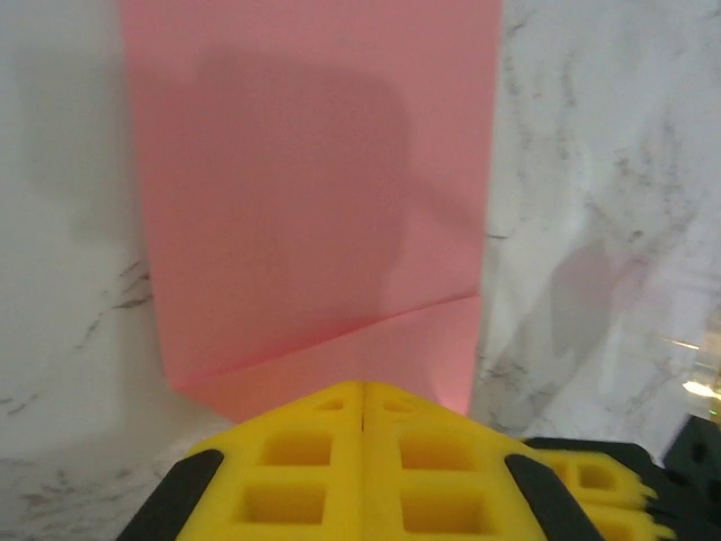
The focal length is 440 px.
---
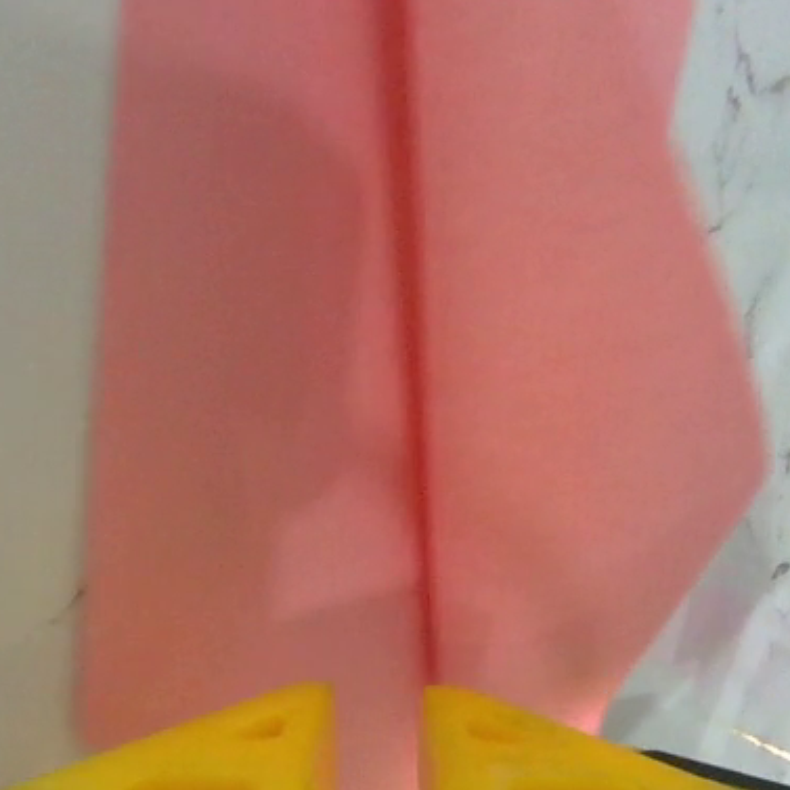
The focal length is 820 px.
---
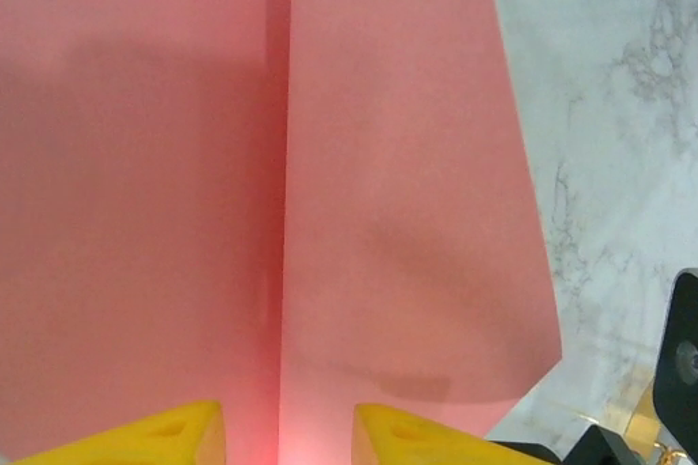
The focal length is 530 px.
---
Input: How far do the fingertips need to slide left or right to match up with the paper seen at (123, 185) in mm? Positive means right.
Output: -32
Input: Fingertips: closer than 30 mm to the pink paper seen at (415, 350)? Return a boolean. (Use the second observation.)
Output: False
